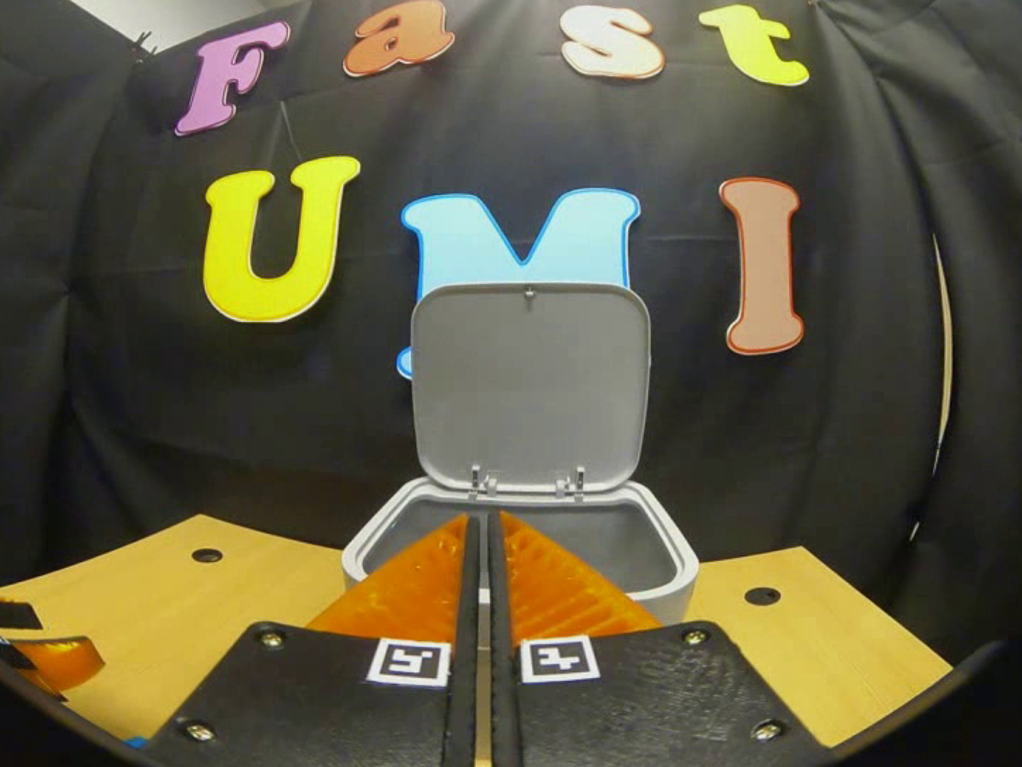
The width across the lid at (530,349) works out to 191 millimeters.
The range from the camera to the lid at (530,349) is 349 millimeters.
